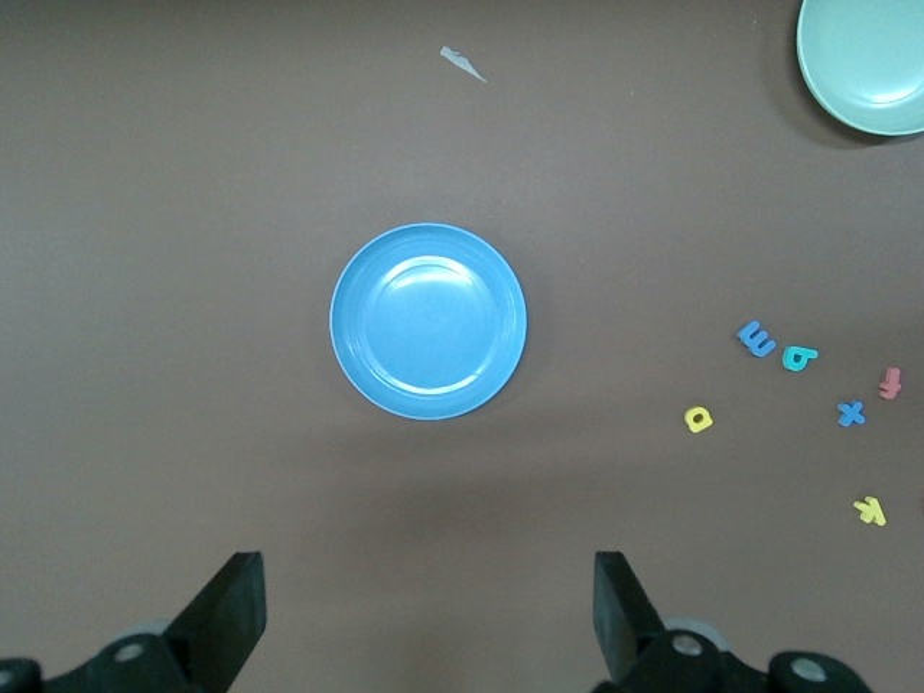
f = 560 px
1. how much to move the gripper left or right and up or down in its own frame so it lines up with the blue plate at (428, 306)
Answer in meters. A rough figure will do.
left 0.03 m, up 0.07 m
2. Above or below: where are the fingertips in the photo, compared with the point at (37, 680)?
above
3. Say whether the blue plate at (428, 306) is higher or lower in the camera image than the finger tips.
higher
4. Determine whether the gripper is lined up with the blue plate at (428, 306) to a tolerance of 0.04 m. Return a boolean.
false
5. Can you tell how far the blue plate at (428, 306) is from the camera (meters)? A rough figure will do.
about 0.58 m
